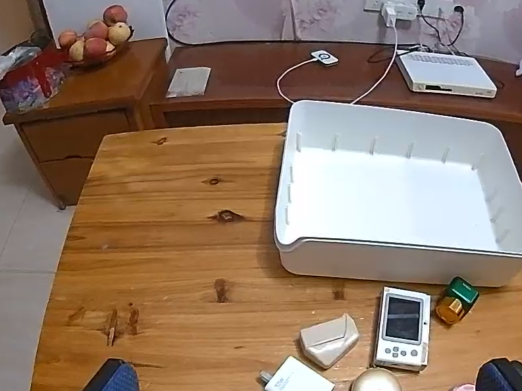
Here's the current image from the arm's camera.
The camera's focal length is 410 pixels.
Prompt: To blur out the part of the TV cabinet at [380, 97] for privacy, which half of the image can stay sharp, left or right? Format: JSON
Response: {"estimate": "left"}

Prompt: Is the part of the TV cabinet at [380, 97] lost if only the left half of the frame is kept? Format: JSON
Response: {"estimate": "yes"}

